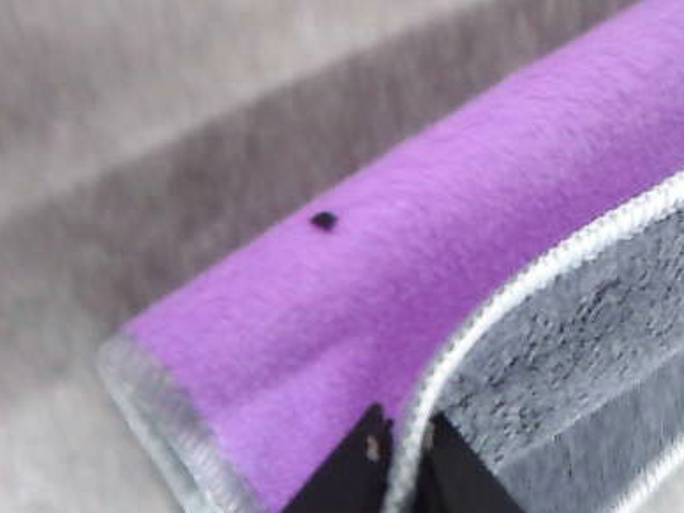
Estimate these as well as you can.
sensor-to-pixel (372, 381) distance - 13.8 centimetres
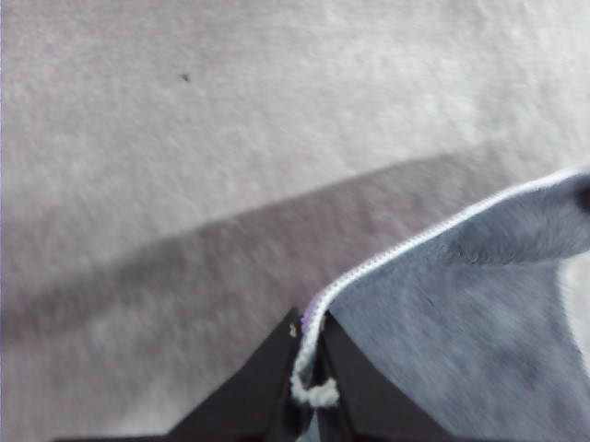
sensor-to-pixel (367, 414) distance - 7.3 centimetres
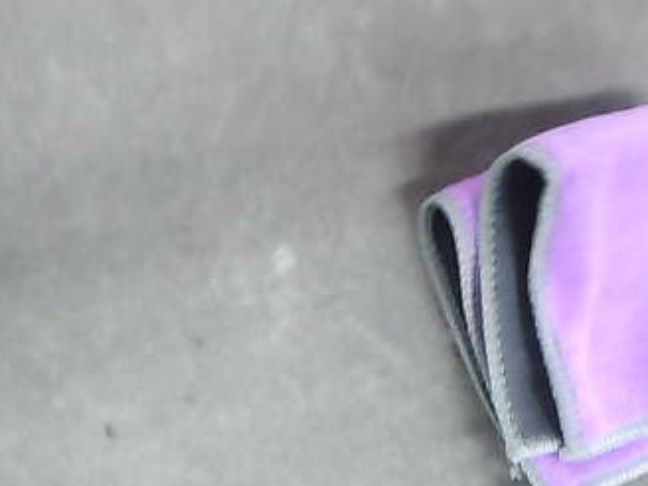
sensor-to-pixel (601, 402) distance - 32.9 centimetres
